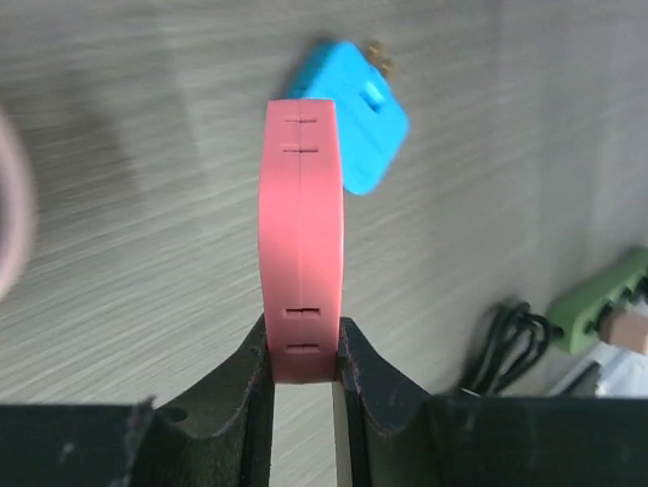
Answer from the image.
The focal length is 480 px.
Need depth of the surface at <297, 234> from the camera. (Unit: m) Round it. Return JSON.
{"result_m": 0.09}
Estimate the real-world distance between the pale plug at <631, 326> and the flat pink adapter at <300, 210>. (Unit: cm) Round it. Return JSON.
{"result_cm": 49}
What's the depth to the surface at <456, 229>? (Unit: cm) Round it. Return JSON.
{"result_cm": 34}
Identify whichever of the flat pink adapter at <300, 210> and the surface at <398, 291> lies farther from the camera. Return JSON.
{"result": "surface at <398, 291>"}
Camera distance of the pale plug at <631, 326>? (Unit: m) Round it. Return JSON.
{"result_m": 0.46}
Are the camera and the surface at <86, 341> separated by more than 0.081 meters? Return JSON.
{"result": true}
